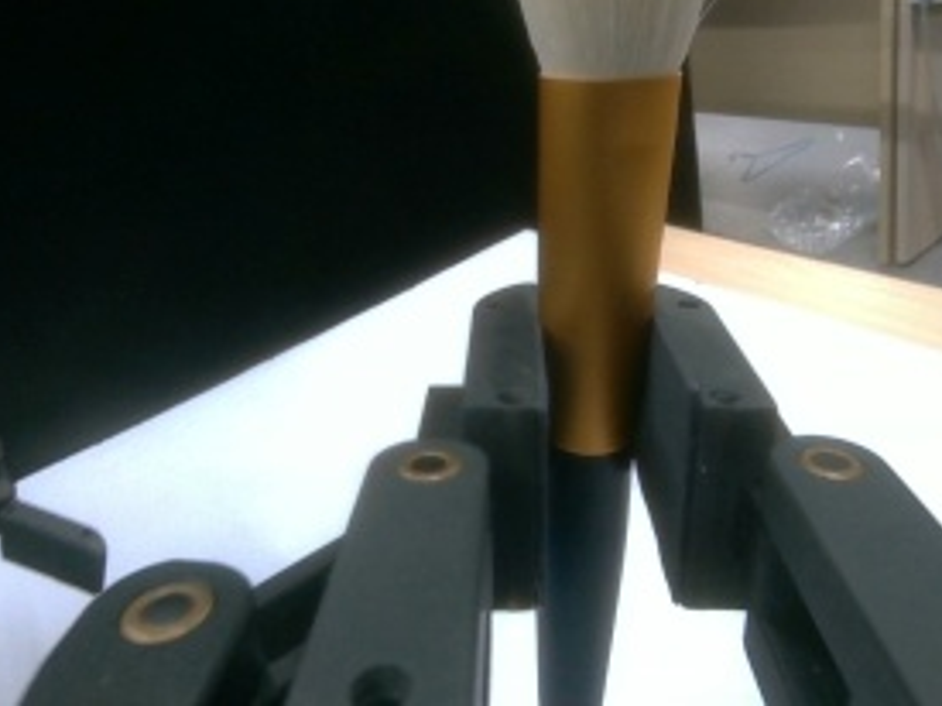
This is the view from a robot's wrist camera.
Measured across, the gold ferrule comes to 14mm.
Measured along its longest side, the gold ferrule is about 47mm.
